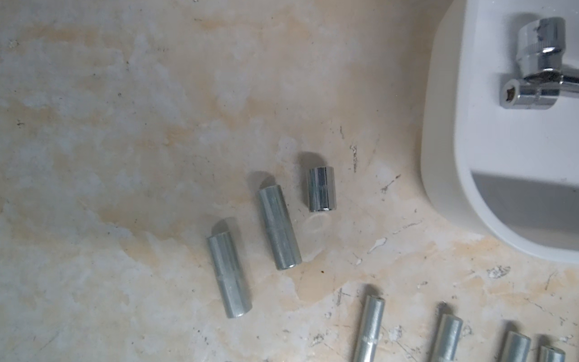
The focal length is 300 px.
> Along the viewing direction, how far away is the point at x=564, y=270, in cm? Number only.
19.1
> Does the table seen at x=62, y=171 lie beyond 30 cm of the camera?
No.
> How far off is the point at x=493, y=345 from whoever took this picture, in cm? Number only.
18.6
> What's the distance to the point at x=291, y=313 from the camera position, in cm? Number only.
18.9
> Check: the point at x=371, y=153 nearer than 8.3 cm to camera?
No.
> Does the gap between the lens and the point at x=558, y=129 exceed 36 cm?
No.
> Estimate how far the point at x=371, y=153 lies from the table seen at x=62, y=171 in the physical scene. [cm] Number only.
20.2
